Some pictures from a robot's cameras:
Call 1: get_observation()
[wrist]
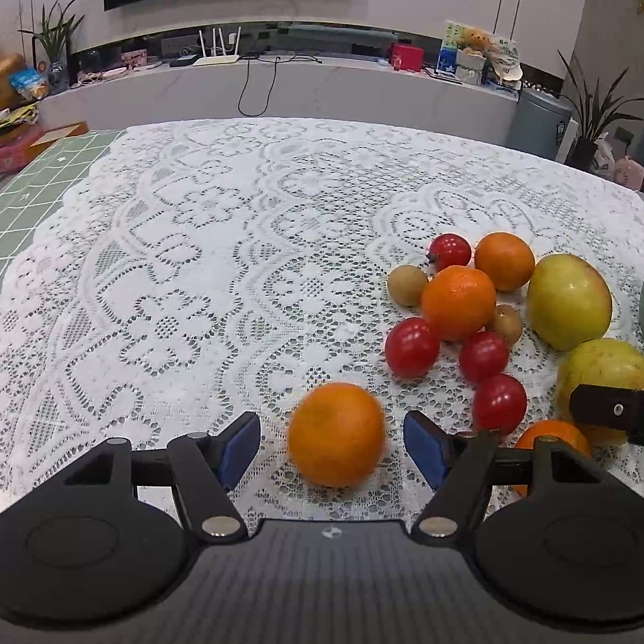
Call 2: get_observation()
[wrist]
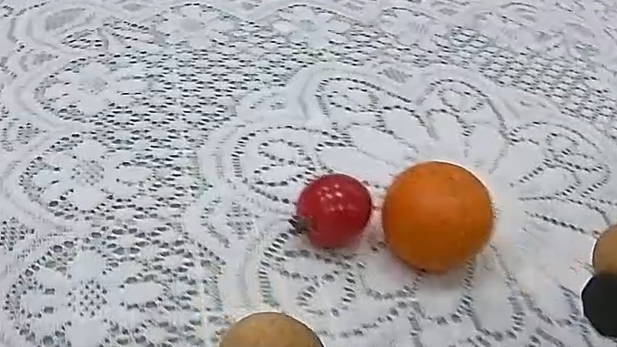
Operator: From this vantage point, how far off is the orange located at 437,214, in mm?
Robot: Approximately 263mm.
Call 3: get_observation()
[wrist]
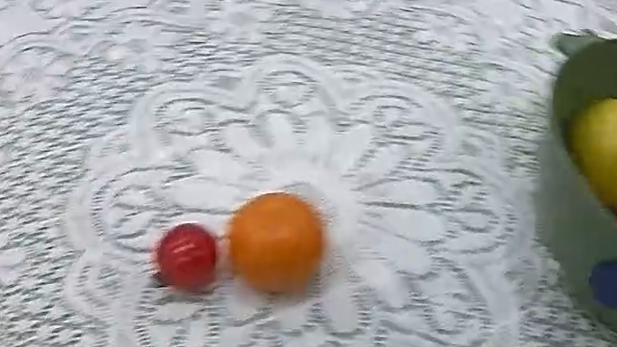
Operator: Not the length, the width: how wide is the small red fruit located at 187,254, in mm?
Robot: Close to 30mm.
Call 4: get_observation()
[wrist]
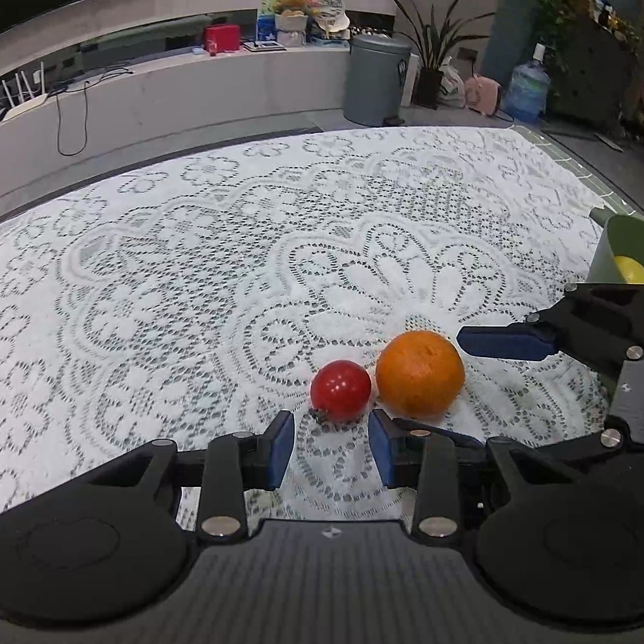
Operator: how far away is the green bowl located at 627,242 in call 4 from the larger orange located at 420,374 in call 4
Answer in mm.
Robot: Looks like 248mm.
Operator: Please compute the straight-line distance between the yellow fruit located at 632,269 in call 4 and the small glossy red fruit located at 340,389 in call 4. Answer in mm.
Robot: Estimated: 247mm.
